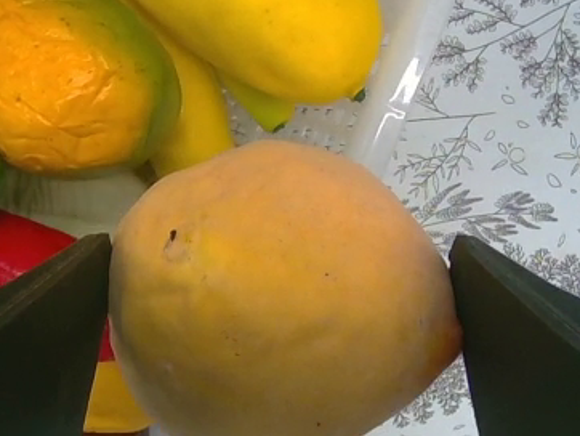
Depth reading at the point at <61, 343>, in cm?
Looks like 11.5 cm.
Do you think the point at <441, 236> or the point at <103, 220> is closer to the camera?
The point at <103, 220> is in front.
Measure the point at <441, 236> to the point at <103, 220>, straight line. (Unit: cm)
Around 17.4 cm.
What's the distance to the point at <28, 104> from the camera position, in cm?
That's 17.6 cm.
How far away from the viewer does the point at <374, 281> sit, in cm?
Looks like 12.4 cm.
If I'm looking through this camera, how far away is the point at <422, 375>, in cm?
13.2 cm or so.
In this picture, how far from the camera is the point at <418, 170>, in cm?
32.3 cm from the camera.
